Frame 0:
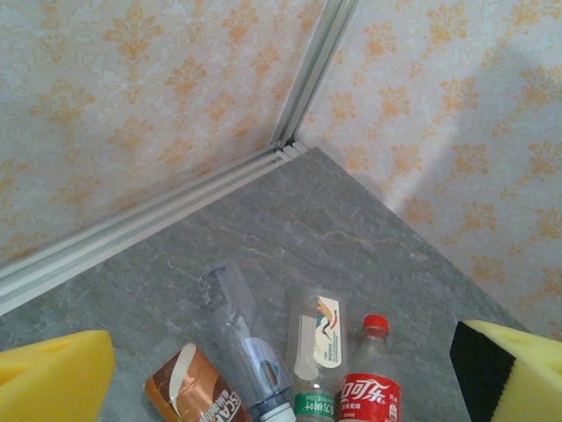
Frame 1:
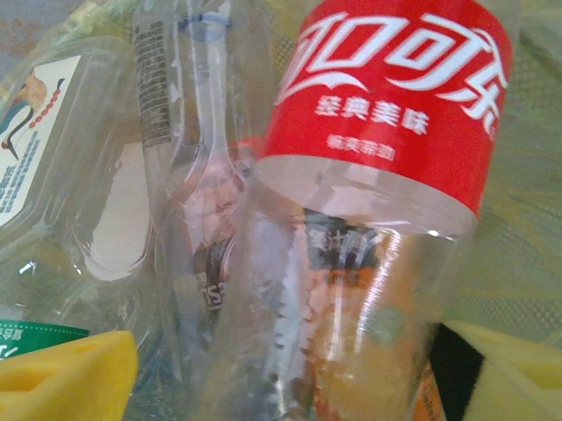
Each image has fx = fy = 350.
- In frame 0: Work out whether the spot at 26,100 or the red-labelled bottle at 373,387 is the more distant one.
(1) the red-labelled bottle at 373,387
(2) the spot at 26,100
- 1
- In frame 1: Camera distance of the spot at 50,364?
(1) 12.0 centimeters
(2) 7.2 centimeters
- 2
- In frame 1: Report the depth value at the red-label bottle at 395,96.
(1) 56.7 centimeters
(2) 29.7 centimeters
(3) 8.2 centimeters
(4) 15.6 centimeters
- 3
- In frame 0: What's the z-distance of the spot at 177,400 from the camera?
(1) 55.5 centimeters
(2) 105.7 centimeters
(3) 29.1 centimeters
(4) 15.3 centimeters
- 3
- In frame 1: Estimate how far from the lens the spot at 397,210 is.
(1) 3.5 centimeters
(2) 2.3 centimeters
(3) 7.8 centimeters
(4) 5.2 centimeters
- 3
